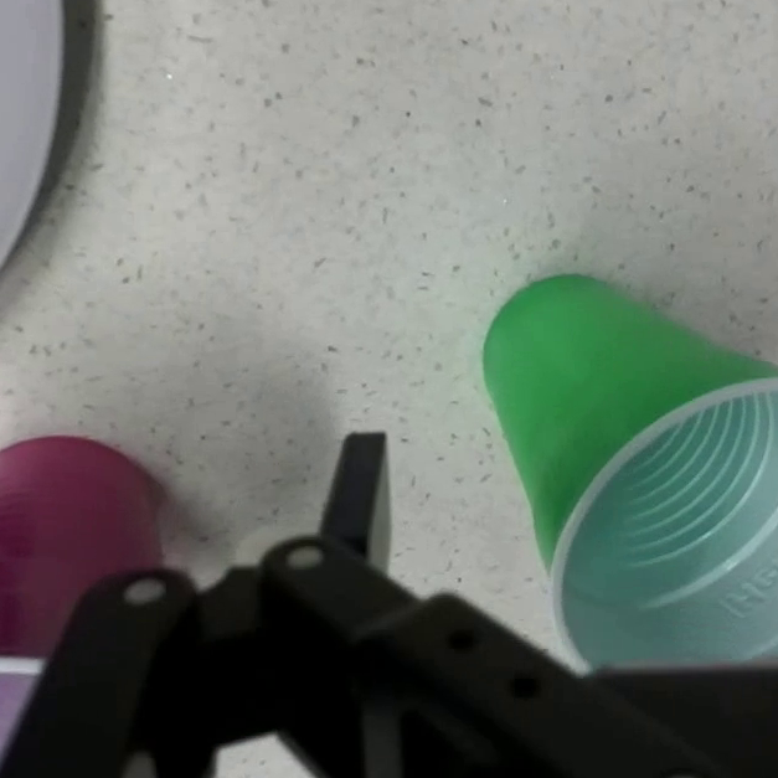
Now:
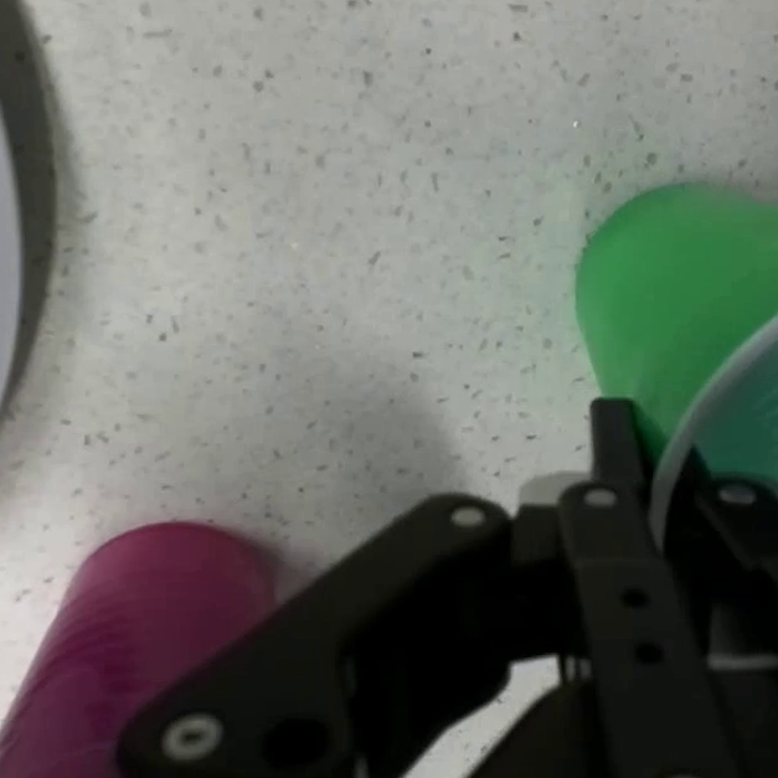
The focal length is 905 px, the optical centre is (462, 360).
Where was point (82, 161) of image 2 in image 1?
[105, 120]
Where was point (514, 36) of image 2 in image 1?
[476, 122]
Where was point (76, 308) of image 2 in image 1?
[60, 236]
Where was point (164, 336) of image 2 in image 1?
[127, 280]
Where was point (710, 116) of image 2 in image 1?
[607, 223]
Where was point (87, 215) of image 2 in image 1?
[95, 164]
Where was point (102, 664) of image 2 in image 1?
[20, 534]
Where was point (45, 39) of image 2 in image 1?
[107, 17]
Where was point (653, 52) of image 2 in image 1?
[576, 164]
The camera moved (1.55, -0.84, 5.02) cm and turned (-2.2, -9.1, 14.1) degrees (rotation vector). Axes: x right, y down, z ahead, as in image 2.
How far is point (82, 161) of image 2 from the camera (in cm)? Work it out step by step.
Same point in image 1: (105, 120)
Lens distortion: small
Corrected for the turn = (105, 120) rotated by (2.2, 9.1, -14.1) degrees = (210, 170)
Parallax in x = 210 - 82 = 128 px
Pixels from centre = 210 - 462 = -252 px
Depth = (focal length * move right - pixels from centre * move ahead) / parallax = (905 * 1.55 - (-252) * 5.02) / 128 = (1402.75 - (-1265.04)) / 128 = 2667.79 / 128 = 20.8 cm
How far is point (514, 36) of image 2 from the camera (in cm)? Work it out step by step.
Same point in image 1: (476, 122)
Lens distortion: small
Corrected for the turn = (476, 122) rotated by (2.2, 9.1, -14.1) degrees = (556, 68)
Parallax in x = 556 - 514 = 42 px
Pixels from centre = 556 - 462 = 94 px
Depth = (focal length * move right - pixels from centre * move ahead) / parallax = (905 * 1.55 - 94 * 5.02) / 42 = (1402.75 - 471.88) / 42 = 930.87 / 42 = 22.2 cm
